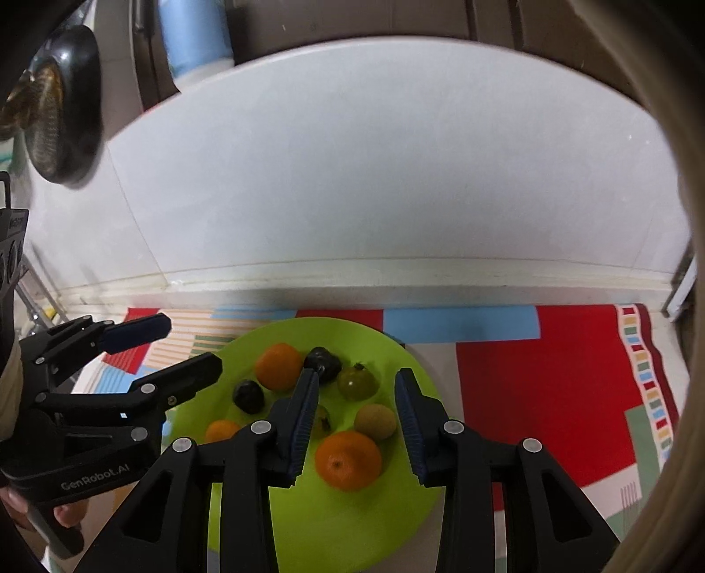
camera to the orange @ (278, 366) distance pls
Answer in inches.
I'd estimate 8 inches.
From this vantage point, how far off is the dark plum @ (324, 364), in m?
About 0.20 meters.
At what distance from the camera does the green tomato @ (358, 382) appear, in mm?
Maybe 194 millimeters.
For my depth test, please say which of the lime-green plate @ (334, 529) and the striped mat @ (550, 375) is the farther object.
Farther: the striped mat
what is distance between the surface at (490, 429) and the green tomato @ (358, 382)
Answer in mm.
~110 millimeters
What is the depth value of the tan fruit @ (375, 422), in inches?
Around 7 inches.
